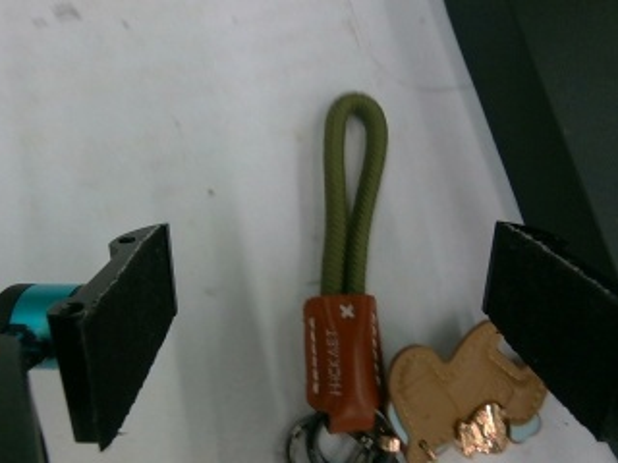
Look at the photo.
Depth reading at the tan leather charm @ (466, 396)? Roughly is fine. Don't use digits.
thirteen centimetres
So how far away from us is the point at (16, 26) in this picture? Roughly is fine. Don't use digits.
fourteen centimetres
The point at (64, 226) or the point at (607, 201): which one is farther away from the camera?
the point at (607, 201)
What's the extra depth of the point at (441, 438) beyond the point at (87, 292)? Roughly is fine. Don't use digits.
six centimetres
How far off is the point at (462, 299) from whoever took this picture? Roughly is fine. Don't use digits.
fourteen centimetres
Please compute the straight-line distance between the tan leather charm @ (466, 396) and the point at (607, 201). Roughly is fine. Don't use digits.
nine centimetres
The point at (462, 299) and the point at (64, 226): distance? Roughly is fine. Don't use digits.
thirteen centimetres
